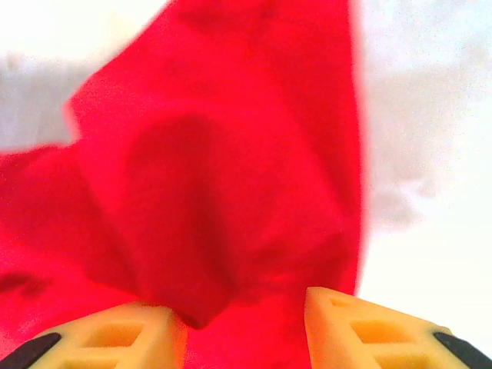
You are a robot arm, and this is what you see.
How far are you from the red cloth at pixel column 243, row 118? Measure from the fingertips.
About 6.8 cm.
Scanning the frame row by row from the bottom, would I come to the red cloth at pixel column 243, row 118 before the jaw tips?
No.
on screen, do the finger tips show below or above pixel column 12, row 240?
Below.
